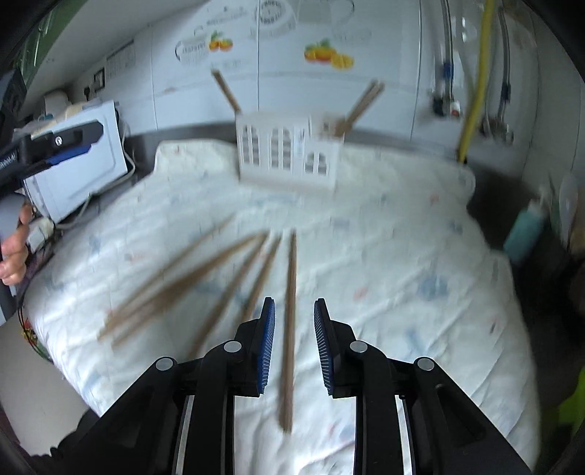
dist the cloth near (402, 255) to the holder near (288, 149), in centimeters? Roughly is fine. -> Roughly 24 cm.
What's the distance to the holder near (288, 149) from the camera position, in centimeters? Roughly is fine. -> Approximately 35 cm.
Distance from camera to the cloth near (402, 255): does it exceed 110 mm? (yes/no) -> yes
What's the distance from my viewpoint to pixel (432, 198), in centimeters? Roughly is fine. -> I'd estimate 40 cm.
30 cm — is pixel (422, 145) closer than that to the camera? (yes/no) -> no
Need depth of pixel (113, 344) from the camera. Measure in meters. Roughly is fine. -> Pixel (113, 344) sits about 0.16 m away.
